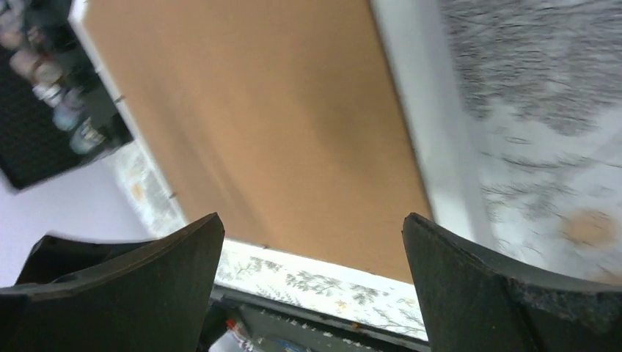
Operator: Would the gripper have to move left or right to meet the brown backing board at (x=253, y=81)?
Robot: left
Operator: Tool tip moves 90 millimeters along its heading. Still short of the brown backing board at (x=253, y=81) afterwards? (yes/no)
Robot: yes
